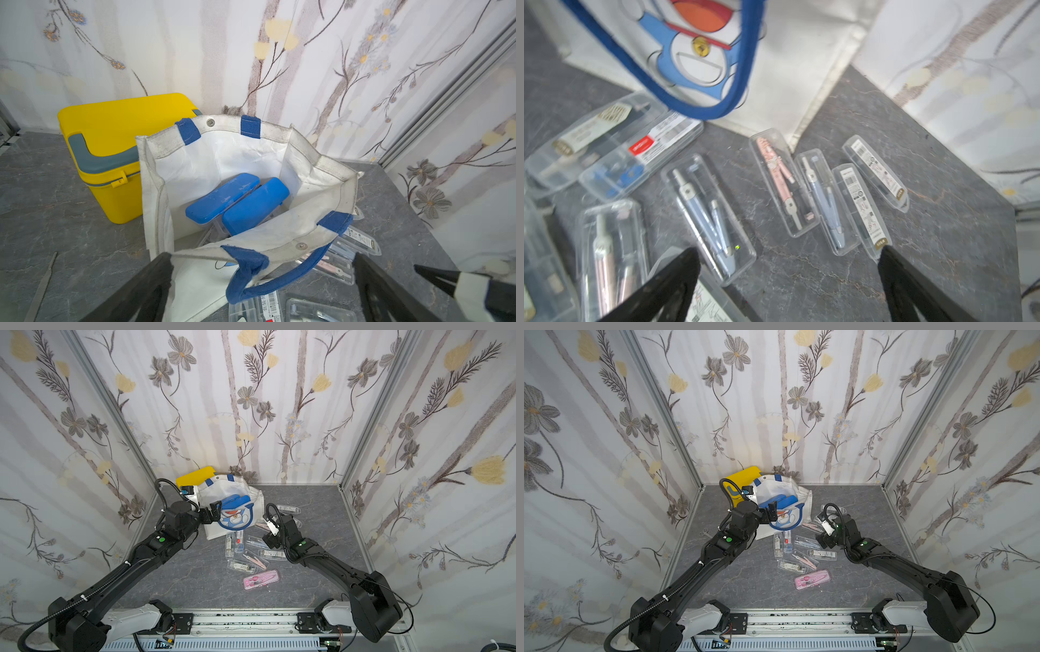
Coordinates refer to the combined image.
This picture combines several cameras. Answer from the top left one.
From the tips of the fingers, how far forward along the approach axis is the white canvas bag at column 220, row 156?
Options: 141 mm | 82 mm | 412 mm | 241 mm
241 mm
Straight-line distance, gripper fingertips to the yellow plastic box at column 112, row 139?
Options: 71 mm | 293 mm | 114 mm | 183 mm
293 mm
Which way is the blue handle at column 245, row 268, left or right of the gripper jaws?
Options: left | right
left
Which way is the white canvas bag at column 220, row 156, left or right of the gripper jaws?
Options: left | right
left
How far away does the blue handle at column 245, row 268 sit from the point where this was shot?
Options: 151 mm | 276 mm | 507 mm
151 mm
